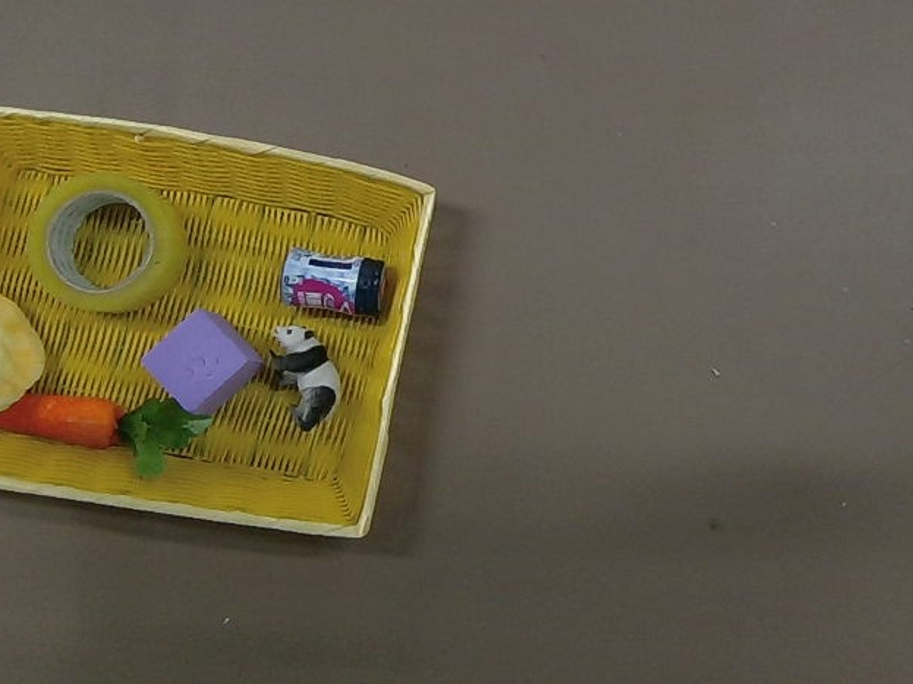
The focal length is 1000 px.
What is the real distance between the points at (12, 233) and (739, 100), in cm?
64.3
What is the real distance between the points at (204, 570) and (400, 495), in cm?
17.5
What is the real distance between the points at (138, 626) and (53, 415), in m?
0.188
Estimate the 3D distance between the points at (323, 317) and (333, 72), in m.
0.220
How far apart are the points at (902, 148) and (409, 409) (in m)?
0.491
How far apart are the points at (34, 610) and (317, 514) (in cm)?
25.5
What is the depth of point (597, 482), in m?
0.856
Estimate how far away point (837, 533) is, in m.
0.852
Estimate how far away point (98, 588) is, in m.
0.825
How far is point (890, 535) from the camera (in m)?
0.852
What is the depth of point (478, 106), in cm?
89.6
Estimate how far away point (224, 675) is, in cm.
82.5
